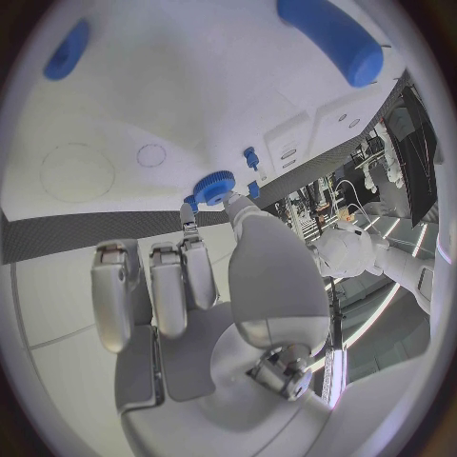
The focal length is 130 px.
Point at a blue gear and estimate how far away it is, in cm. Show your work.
Pixel: (211, 189)
Opposite edges: (195, 198), (233, 179)
Size in the image = √((233 - 195)² + (198 - 179)²) = 42 px
Real size ≈ 5.5 cm
Distance = focal length × real size / size in the image = 130 × 5.5 / 42 = 17.0 cm
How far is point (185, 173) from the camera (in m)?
0.129
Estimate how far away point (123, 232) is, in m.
0.194
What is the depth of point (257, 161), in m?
0.134
